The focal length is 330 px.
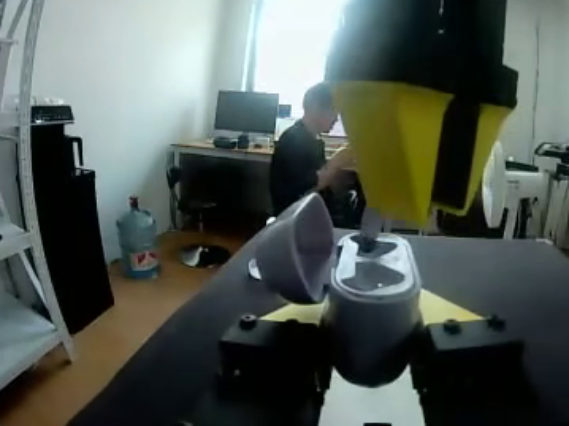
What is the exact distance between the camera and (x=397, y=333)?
8.2 centimetres

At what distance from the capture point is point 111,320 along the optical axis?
4.878 ft

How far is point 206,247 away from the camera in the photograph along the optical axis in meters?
2.337

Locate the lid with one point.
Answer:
[301,249]

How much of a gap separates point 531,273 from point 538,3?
3.061 m

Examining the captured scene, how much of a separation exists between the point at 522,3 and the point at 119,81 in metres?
3.381

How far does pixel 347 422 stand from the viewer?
0.249m

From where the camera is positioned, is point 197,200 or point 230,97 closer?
point 197,200

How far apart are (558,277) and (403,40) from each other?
2.040ft

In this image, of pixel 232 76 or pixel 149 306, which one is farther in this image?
pixel 232 76

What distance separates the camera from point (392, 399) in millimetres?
269

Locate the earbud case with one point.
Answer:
(373, 292)

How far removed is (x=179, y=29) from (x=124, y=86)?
738mm

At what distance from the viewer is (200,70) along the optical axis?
8.808 feet

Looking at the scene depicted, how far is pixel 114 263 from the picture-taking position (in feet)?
6.779

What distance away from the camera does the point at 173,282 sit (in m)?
1.933

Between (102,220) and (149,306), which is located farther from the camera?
(102,220)

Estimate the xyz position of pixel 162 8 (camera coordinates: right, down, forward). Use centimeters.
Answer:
(-100.1, -141.5, 202.0)

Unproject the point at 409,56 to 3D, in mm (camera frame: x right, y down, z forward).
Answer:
(32, -42, 78)
